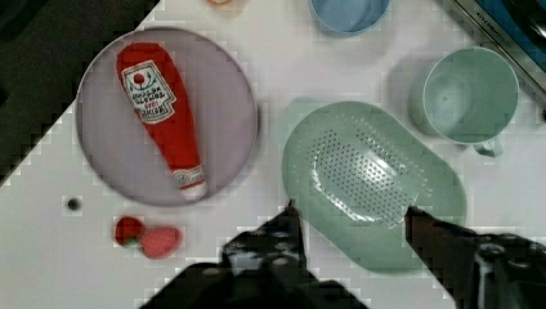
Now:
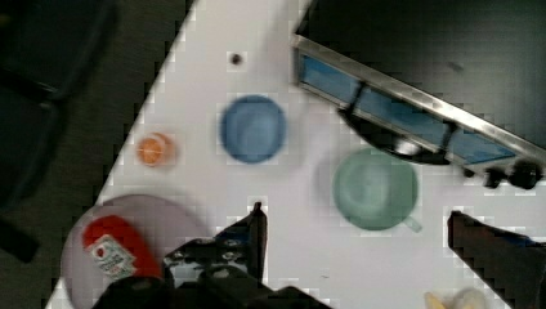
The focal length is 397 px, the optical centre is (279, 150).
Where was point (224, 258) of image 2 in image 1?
on the gripper
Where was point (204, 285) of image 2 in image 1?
on the gripper
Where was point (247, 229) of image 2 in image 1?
on the gripper
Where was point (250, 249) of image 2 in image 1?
on the gripper
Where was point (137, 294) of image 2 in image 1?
on the gripper
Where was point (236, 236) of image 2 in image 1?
on the gripper
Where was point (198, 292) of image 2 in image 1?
on the gripper
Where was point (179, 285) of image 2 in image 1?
on the gripper
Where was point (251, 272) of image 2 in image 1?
on the gripper
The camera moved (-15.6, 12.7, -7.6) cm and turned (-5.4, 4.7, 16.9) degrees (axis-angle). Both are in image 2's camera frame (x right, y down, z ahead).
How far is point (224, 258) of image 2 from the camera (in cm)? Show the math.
Same point in image 1: it moves with the camera, so can't triangulate
Depth ≈ 11.4 cm
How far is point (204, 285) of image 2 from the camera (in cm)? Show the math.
Same point in image 1: it moves with the camera, so can't triangulate
Depth ≈ 10.2 cm
